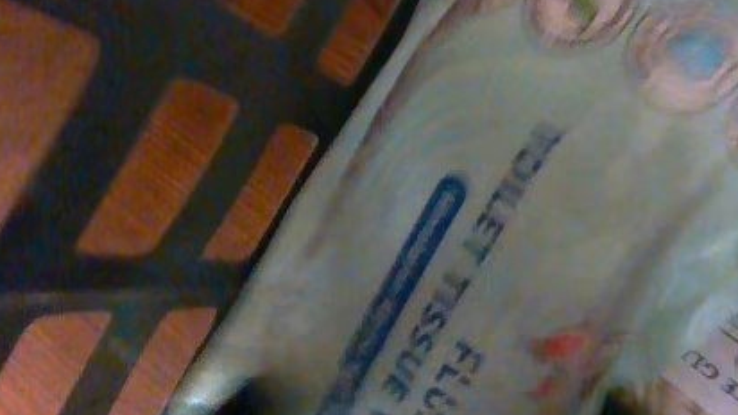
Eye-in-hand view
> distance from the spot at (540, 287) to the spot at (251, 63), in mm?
53 millimetres
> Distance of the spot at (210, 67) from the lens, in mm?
77 millimetres
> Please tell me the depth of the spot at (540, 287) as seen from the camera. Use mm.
86 millimetres
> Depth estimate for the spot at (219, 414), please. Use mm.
81 millimetres
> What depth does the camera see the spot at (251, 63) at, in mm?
83 millimetres
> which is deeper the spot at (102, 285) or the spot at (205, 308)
the spot at (205, 308)
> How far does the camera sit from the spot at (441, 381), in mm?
89 millimetres
